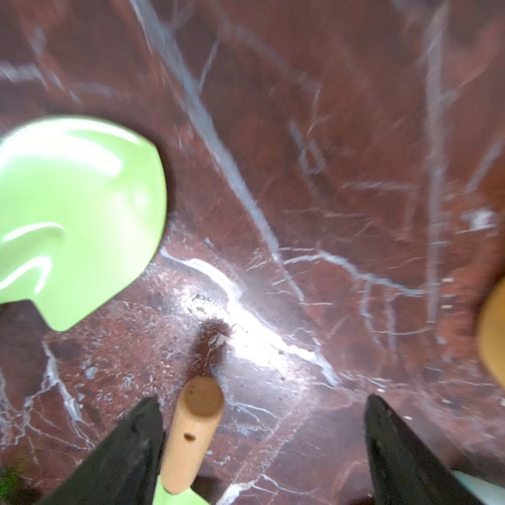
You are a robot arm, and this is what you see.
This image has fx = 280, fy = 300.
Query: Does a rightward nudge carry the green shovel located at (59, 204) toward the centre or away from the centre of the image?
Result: Toward the centre.
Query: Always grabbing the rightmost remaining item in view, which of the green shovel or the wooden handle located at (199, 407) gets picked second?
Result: The green shovel.
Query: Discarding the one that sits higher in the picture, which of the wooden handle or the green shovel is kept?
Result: The wooden handle.
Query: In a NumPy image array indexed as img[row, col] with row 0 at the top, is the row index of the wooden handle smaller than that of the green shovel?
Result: No.
